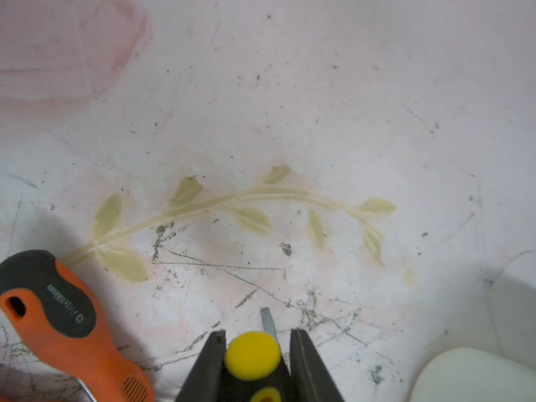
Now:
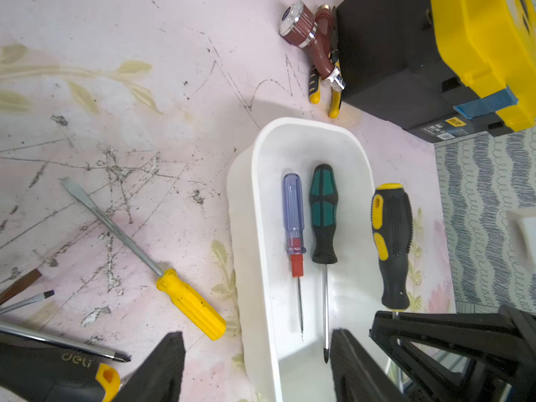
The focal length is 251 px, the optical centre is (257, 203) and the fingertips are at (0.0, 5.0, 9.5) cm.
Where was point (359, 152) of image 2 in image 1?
out of view
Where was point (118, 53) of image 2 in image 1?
[368, 188]
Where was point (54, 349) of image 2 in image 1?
out of view
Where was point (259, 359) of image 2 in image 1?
out of view
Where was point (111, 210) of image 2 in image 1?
[288, 355]
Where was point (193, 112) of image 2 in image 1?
[417, 271]
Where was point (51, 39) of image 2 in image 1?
[314, 163]
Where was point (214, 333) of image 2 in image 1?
out of view
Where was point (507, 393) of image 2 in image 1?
out of view
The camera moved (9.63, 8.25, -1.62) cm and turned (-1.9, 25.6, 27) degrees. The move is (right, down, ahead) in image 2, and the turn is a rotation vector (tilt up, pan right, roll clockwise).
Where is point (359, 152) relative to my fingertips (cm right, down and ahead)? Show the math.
In image 1: out of view, so can't triangulate
Estimated depth ≈ 27.6 cm
Right of the camera ≈ 11.2 cm
Down from the camera ≈ -5.3 cm
Offset = (right, down, depth) - fingertips = (11.2, -5.3, 27.6) - (0.0, 5.0, 9.5) = (11.2, -10.3, 18.1) cm
If I closed now, would that point be between the fingertips? no
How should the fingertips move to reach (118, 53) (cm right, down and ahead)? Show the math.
In image 1: (368, 188)
Lens distortion: small
With the camera's turn undone = (368, 188) rotated by (1.9, -25.6, -27) degrees = (234, 161)
Disparity in x = 234 - 118 = 116 px
Pixels from centre = 234 - 257 = -23 px
Depth = (focal length * move right - pixels from centre * move ahead) / disparity = (251 * 9.63 - (-23) * (-1.62)) / 116 = (2417.13 - 37.26) / 116 = 2379.87 / 116 = 20.5 cm
Right of the camera ≈ -11.3 cm
Down from the camera ≈ -11.4 cm
Offset = (right, down, depth) - fingertips = (-11.3, -11.4, 20.5) - (0.0, 5.0, 9.5) = (-11.3, -16.4, 11.0) cm
If I closed now, would that point be between the fingertips? no
